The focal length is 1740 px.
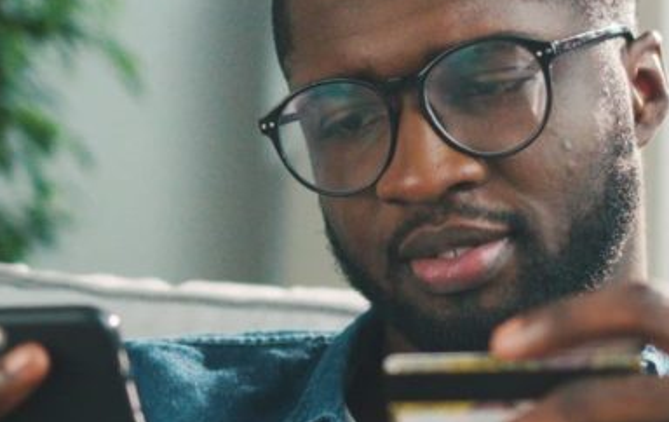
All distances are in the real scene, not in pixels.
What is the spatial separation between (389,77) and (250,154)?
177cm

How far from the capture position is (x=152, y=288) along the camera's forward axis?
1592 millimetres

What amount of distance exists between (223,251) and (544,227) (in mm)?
1803

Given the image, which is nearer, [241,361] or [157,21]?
[241,361]

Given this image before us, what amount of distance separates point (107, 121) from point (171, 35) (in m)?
0.18

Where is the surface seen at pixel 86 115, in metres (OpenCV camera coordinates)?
(-0.41, -0.16, 2.90)

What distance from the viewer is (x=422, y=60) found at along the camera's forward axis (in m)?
1.21

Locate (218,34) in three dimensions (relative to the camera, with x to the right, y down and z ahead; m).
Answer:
(-0.20, -0.30, 2.96)

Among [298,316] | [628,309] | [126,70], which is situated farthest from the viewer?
[126,70]

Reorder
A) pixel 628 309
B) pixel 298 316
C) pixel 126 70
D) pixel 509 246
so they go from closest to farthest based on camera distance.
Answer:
pixel 628 309
pixel 509 246
pixel 298 316
pixel 126 70

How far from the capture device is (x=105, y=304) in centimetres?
157

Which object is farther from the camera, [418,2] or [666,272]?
[666,272]

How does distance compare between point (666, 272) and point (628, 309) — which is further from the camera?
point (666, 272)

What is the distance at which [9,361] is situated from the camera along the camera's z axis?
780 millimetres

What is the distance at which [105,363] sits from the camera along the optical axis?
784 millimetres

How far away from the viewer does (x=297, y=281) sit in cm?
291

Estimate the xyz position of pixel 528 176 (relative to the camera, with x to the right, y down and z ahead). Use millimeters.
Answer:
(135, -24, 1203)

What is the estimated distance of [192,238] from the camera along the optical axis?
2.97m

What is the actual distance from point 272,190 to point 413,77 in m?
1.79

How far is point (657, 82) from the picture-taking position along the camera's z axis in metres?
1.37

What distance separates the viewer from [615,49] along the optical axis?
1298 mm

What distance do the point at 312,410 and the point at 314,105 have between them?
220 millimetres

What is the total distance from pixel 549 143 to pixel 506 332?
550mm
